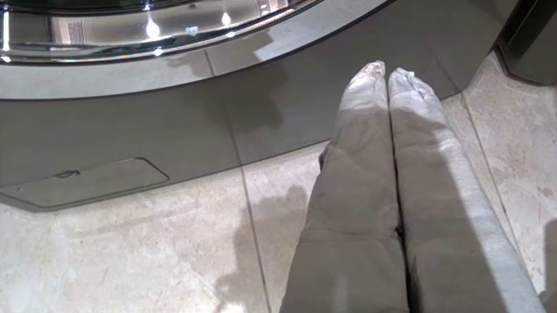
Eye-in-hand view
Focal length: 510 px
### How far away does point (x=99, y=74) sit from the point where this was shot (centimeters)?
About 37.5 cm.

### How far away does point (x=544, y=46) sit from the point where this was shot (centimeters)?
About 59.7 cm.

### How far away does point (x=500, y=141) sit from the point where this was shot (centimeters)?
About 68.6 cm.

